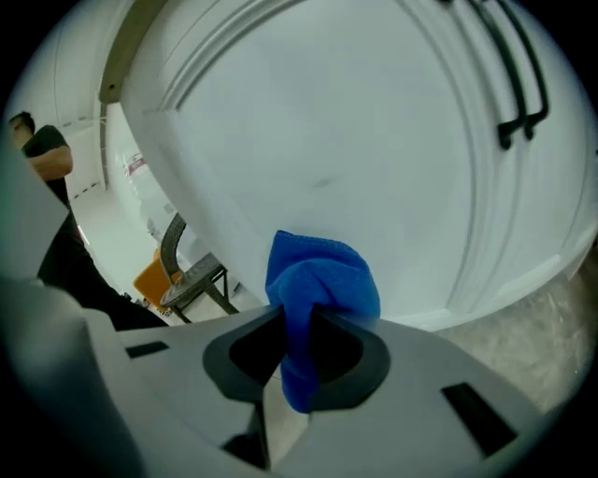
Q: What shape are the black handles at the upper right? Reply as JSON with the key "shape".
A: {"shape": "long, curved bars"}
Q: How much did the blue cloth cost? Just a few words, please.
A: Can't tell from the photo.
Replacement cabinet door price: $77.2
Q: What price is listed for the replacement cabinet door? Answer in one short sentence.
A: The replacement cabinet door is listed at $77.2.
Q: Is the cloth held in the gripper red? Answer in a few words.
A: No, it isn't.
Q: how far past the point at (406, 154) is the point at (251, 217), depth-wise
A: About 6 cm.
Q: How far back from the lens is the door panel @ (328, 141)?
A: About 7 cm.
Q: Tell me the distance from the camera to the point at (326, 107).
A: About 6 cm.
